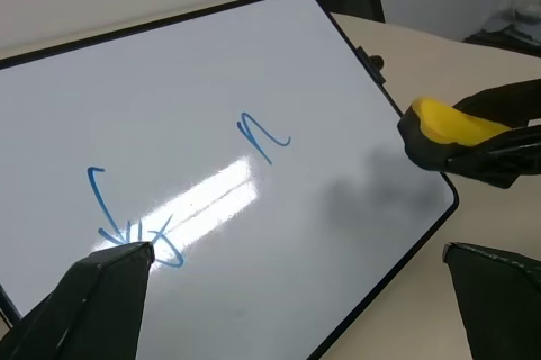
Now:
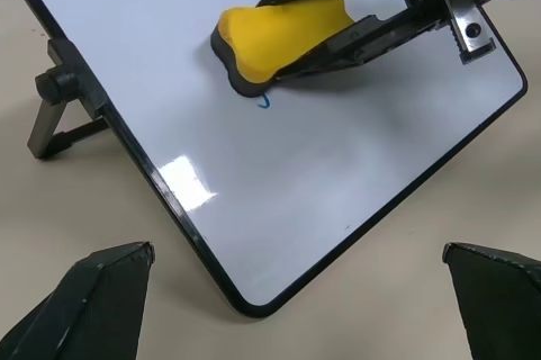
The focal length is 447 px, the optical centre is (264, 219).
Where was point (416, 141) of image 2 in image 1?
[345, 275]
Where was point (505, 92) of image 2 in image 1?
[439, 209]
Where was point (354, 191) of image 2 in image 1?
[276, 341]
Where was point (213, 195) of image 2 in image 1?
out of view
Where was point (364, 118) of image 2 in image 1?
[289, 257]
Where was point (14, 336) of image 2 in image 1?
on the gripper
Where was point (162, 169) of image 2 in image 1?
hidden
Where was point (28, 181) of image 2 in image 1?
out of view
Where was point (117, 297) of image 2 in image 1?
on the gripper
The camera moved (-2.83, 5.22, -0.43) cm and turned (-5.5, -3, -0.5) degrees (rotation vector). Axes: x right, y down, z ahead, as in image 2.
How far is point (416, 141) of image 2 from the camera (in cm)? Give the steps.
Match in image 1: (345, 275)
Lens distortion: small
Without the rotation = (345, 275) rotated by (5.5, 3, 0.5) degrees = (368, 233)
Parallax in y = 233 - 141 = 92 px
Pixels from centre = 233 - 219 = 14 px
Depth = (focal length * move down - pixels from centre * move ahead) / parallax = (447 * 5.22 - 14 * (-0.43)) / 92 = (2333.34 - (-6.02)) / 92 = 2339.36 / 92 = 25.4 cm
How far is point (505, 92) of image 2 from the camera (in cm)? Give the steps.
Match in image 1: (439, 209)
Lens distortion: small
Without the rotation = (439, 209) rotated by (5.5, 3, 0.5) degrees = (468, 167)
Parallax in y = 167 - 92 = 75 px
Pixels from centre = 167 - 219 = -52 px
Depth = (focal length * move down - pixels from centre * move ahead) / parallax = (447 * 5.22 - (-52) * (-0.43)) / 75 = (2333.34 - 22.36) / 75 = 2310.98 / 75 = 30.8 cm
